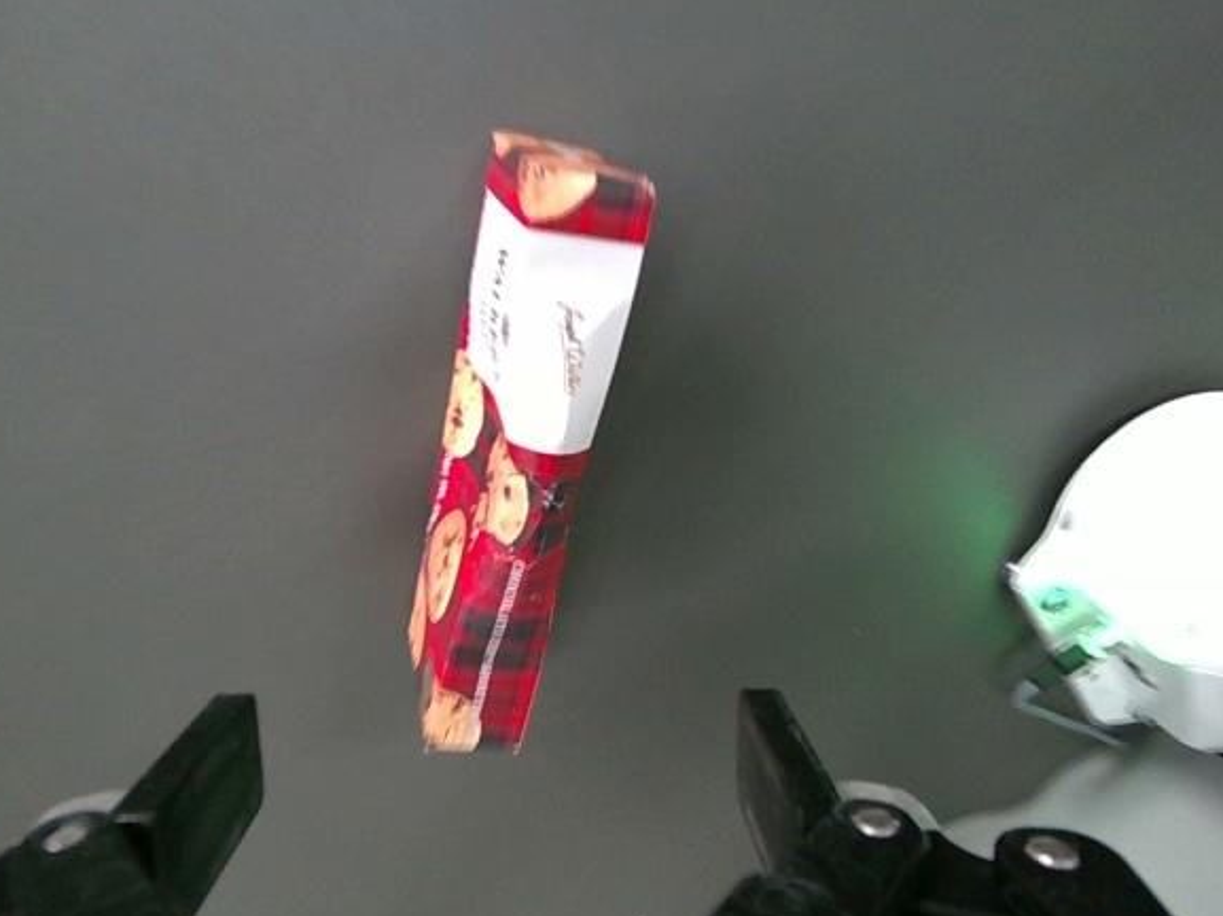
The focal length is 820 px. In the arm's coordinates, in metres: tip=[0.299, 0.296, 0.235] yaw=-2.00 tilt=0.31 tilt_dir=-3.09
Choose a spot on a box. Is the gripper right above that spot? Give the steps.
Box: pixel (516, 471)
Where the gripper would land: (446, 332)
Error right in the image ≈ 0.022 m
Error up in the image ≈ -0.033 m
Image right, in the arm's axes = (cos(yaw), sin(yaw)) = (cos(-2.00), sin(-2.00)) = (-0.416, -0.909)
Image up, in the arm's axes = (-sin(yaw), cos(yaw)) = (0.909, -0.416)
Move = error right × image right + error up × image up = 0.022 × (-0.416, -0.909) + (-0.033) × (0.909, -0.416) = (-0.039, -0.006) m
Goal = tip + move = (0.299, 0.296) + (-0.039, -0.006) = (0.260, 0.290) m
Distance to move = √((-0.039)² + (-0.006)²) = 0.039 m
Lined up (within 0.02 m)? 0.039 ≥ 0.02, so no
